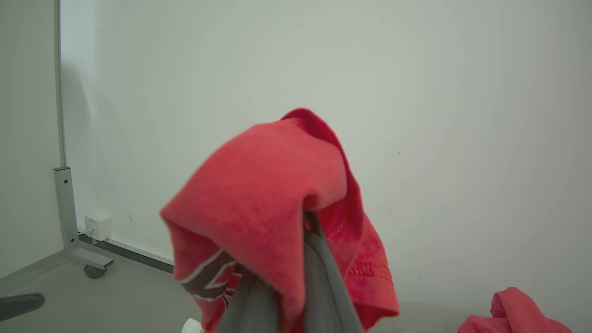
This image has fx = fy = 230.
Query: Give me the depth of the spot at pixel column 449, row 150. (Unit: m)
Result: 0.550
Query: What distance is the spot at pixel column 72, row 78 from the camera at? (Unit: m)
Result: 0.772
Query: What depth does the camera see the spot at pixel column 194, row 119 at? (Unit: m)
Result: 0.698
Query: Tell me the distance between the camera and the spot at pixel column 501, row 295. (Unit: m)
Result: 0.333
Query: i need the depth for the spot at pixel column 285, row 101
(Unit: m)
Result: 0.621
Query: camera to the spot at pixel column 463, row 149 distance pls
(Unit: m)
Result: 0.542
